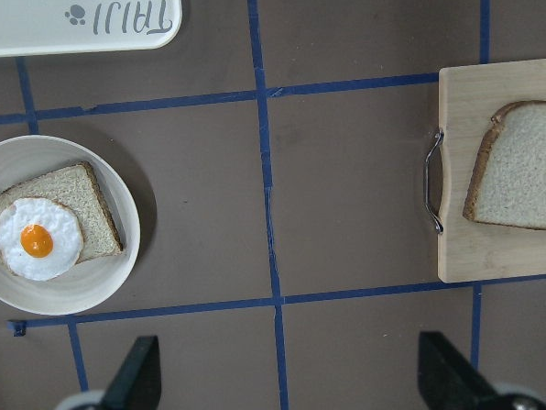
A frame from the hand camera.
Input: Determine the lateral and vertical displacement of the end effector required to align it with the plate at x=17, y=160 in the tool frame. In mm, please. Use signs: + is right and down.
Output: [-261, -57]
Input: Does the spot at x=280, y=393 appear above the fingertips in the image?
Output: no
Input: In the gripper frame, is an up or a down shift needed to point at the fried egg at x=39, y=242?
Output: down
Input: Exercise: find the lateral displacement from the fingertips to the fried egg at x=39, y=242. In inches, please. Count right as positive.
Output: -9.4
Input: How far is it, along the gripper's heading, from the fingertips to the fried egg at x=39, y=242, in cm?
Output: 28.6
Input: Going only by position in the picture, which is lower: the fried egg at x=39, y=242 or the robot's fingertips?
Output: the robot's fingertips
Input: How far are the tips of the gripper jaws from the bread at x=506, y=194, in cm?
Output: 39.0
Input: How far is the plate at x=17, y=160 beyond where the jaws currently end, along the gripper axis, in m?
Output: 0.292
